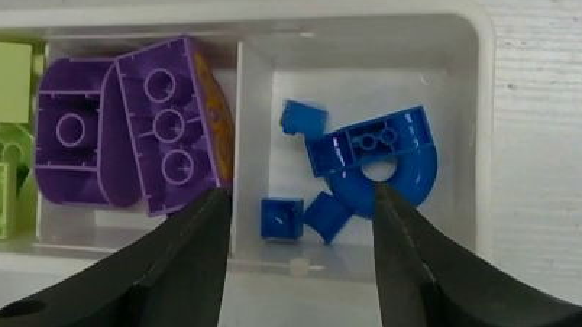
fingertip approach distance the square blue lego at (283, 214) (centimeters)	4.2
approach-axis distance from the jaw tips to the tiny blue brick at (303, 119) (centimeters)	7.5
camera-to-pinched blue lego at (356, 145) distance (centimeters)	22.3
the pinched blue lego at (356, 145) lateral side relative to the gripper	right
